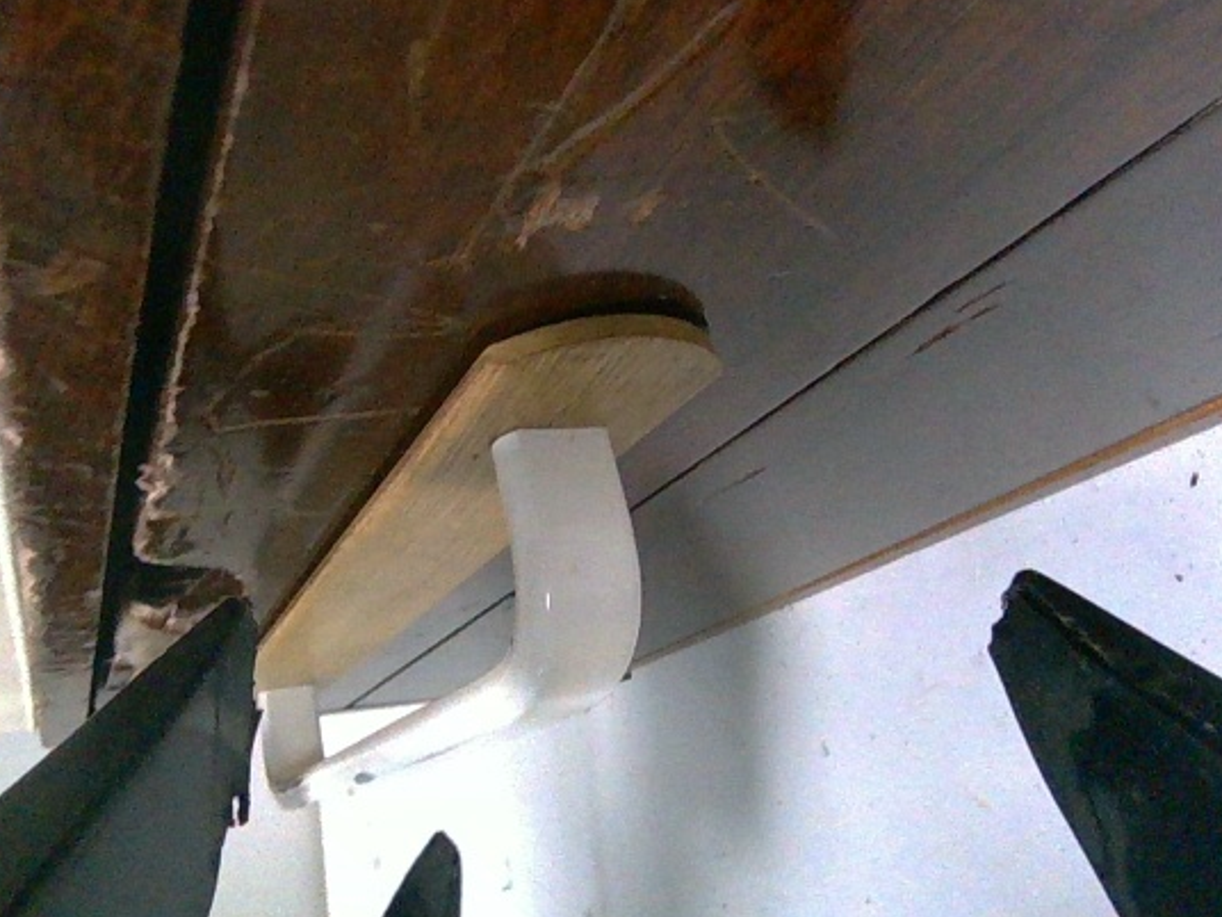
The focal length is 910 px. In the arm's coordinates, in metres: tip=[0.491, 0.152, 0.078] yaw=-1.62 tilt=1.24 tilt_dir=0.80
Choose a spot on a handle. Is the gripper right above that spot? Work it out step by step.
Handle: at (571, 573)
Spot straight below the gripper: (585, 604)
Error right in the image ≈ 0.006 m
Error up in the image ≈ 0.003 m
Image right, in the arm's axes = (cos(yaw), sin(yaw)) = (cos(-1.62), sin(-1.62)) = (-0.049, -0.999)
Image up, in the arm's axes = (-sin(yaw), cos(yaw)) = (0.999, -0.049)
Move = error right * image right + error up * image up = 0.006 * (-0.049, -0.999) + 0.003 * (0.999, -0.049) = (0.003, -0.006) m
New position = tip + move = (0.491, 0.152) + (0.003, -0.006) = (0.494, 0.146) m
Length of the move = sqrt(0.003^2 + (-0.006)^2) = 0.007 m
Lined up (within 0.02 m)? 0.007 < 0.02, so yes
